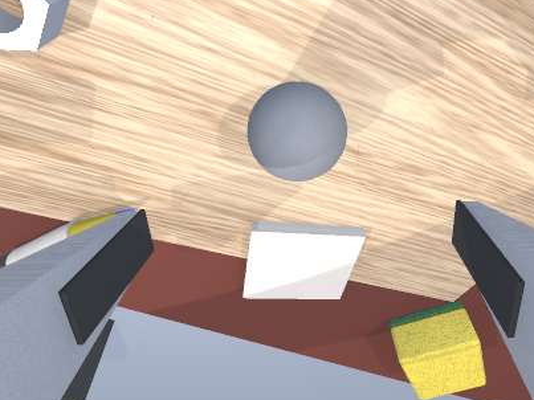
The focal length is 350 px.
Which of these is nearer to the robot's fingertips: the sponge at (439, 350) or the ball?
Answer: Between the ball and the sponge at (439, 350), the end-of-arm tool is nearest to the ball.
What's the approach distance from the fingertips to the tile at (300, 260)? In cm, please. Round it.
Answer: In the pointing direction, the distance still to close between the jaws and the tile at (300, 260) is 9 cm.
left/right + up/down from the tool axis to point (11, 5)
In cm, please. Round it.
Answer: The alignment correction needed for point (11, 5) in the gripper frame is 11 cm to the left and 7 cm up.
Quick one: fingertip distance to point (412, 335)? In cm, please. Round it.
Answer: Distance from the fingertips to point (412, 335): 23 cm.
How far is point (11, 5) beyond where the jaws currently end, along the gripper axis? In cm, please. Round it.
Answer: The forward distance from the fingertips along the gripper's pointing direction to point (11, 5) is 4 cm.
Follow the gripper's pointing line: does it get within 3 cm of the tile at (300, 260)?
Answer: no
